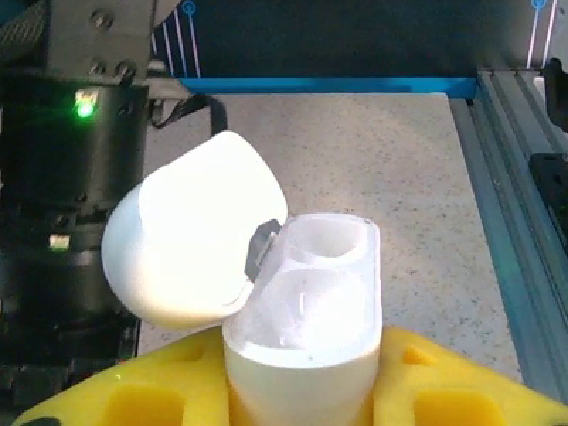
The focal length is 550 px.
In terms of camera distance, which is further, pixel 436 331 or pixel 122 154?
pixel 436 331

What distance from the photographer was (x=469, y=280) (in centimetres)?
39.2

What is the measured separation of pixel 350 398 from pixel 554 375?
1.020 ft

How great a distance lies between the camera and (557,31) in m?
0.331

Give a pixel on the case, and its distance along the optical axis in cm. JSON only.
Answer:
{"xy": [302, 382], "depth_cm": 6.6}

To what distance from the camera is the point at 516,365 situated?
33.5cm

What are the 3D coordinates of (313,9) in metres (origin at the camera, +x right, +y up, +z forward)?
(0.037, 0.252, 0.660)

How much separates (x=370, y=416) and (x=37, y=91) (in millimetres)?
170

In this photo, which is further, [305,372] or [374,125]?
[374,125]

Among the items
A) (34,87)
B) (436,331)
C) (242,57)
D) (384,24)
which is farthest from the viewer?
(242,57)

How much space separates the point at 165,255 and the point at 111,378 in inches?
0.71

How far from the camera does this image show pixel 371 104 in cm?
62.4

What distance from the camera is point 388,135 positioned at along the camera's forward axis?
56.5 centimetres

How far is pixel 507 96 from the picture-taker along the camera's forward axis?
1.997 ft

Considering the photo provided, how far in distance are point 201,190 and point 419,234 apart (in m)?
0.377

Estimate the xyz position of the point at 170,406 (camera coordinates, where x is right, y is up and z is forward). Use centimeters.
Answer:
(-1.4, -2.4, 7.1)

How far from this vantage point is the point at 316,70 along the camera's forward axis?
27.83 inches

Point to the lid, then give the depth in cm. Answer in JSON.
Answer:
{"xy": [190, 241], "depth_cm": 7.1}

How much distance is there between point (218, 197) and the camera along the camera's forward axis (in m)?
0.082
